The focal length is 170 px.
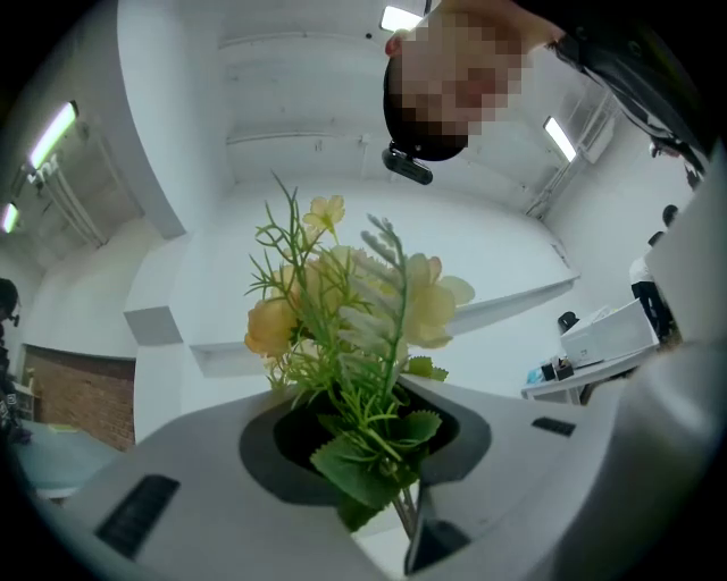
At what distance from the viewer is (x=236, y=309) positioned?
0.766m

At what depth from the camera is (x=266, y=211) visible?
1166 millimetres

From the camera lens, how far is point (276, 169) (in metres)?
1.385

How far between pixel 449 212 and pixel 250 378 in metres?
2.221

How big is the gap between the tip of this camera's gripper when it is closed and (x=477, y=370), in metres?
1.233

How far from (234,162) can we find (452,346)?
239.8cm

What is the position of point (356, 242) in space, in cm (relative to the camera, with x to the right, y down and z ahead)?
(-4.9, -33.1, 114.8)

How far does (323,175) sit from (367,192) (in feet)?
1.697

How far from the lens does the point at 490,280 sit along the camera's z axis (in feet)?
4.042

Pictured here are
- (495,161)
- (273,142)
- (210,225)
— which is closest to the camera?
(210,225)

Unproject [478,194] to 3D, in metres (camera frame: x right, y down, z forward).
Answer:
(1.779, -1.480, 2.143)

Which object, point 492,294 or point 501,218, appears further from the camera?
point 501,218

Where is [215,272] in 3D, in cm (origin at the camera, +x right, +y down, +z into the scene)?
(-87.9, -10.4, 83.1)

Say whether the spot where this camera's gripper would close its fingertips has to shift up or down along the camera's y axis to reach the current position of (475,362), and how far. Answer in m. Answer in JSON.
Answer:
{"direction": "down", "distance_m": 0.434}

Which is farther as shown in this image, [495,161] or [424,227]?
[495,161]

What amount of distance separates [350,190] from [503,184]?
8.315 ft

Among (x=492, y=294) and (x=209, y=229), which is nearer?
(x=209, y=229)

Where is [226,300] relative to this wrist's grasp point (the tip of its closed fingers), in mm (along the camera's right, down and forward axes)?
(-737, -1, 664)

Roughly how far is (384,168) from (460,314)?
1.655 metres

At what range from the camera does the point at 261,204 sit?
1201mm

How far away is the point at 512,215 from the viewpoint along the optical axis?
2279 mm

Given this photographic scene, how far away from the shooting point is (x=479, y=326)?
1.137m

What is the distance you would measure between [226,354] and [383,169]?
2.119m

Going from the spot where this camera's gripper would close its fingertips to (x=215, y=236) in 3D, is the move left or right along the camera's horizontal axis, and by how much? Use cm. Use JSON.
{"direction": "left", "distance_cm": 105.0}

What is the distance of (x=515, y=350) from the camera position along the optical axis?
42.85 inches

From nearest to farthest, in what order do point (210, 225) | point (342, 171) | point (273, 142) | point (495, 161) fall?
point (210, 225) < point (273, 142) < point (342, 171) < point (495, 161)

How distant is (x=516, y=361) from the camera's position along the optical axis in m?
1.038
